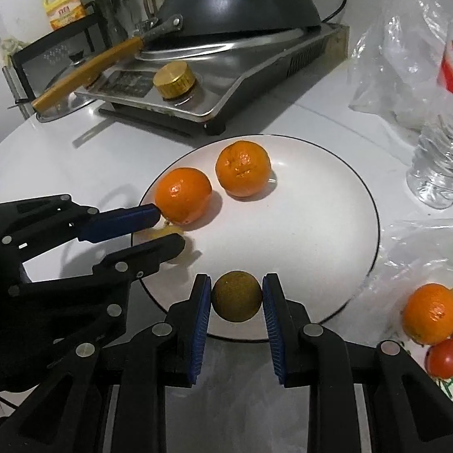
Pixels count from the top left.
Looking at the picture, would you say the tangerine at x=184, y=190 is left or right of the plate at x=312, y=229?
Left
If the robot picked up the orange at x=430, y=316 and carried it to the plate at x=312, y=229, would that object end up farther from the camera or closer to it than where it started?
Farther
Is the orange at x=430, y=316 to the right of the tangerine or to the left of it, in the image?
Right
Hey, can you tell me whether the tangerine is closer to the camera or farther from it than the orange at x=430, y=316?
Farther
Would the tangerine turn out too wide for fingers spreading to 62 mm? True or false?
False
